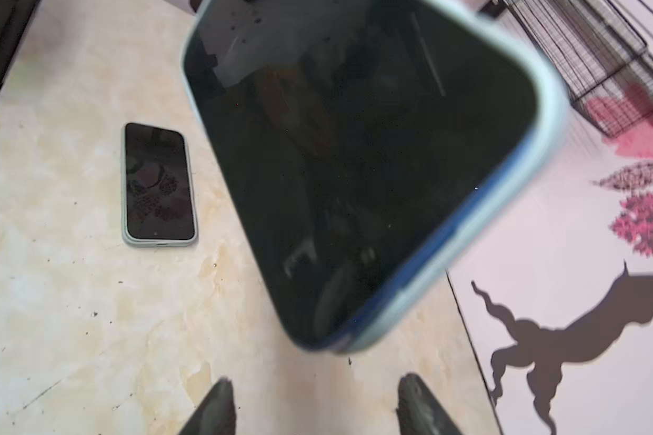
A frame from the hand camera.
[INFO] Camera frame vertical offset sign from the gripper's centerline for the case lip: Up
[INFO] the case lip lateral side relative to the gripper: Right
